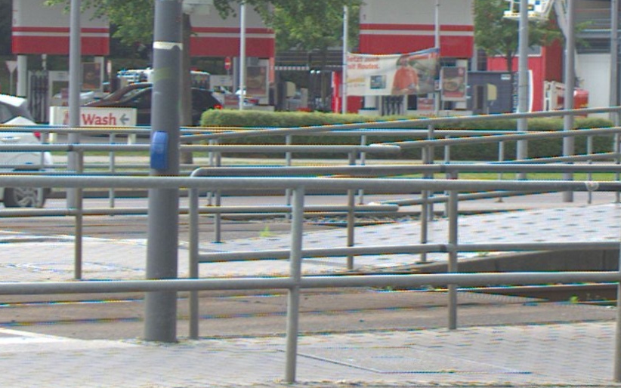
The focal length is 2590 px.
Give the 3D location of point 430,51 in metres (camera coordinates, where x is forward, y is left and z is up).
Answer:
(66.89, -3.08, 3.66)

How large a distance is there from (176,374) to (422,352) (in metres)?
2.03

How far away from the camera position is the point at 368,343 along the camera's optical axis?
13472 millimetres

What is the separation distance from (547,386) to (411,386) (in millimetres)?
761

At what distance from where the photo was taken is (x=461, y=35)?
67.0 m

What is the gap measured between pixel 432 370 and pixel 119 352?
151 centimetres

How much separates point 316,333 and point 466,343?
0.84 meters

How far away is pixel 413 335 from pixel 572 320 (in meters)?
1.50

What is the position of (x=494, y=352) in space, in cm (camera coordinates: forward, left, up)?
(1344, -95, -82)

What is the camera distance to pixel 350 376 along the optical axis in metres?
11.9

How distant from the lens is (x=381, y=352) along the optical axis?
13121 mm

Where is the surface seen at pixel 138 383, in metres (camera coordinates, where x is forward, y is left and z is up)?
(11.32, 0.75, -0.82)

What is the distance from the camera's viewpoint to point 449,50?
67.0 meters

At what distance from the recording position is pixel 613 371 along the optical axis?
511 inches

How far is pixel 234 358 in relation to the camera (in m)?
12.5

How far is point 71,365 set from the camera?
11.9m

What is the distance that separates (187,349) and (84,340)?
0.75 metres

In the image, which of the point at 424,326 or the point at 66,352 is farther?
the point at 424,326

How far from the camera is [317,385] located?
446 inches

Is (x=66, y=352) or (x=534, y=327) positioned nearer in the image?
(x=66, y=352)
